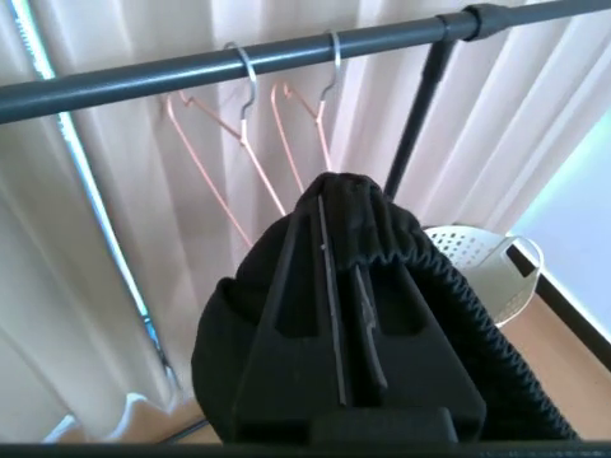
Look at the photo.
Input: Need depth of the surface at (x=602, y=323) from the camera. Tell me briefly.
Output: Roughly 146.4 cm from the viewpoint.
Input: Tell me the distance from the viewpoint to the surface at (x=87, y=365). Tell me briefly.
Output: Roughly 94.9 cm from the viewpoint.
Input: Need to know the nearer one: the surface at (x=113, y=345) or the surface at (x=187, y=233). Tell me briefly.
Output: The nearer one is the surface at (x=187, y=233).
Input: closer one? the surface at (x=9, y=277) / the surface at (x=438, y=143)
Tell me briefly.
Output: The surface at (x=9, y=277) is nearer.
